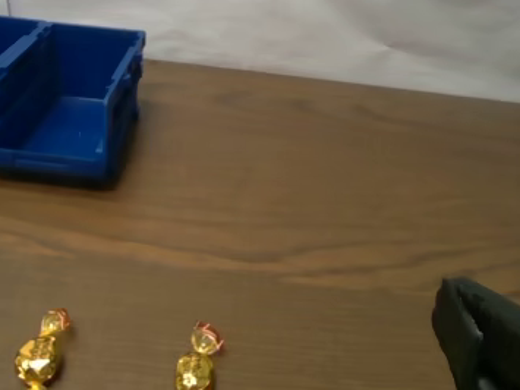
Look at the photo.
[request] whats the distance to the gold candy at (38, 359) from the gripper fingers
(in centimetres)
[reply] Approx. 19.3 centimetres.
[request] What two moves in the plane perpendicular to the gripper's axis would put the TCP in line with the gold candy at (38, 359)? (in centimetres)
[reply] Left by 9.4 centimetres, down by 14.6 centimetres.
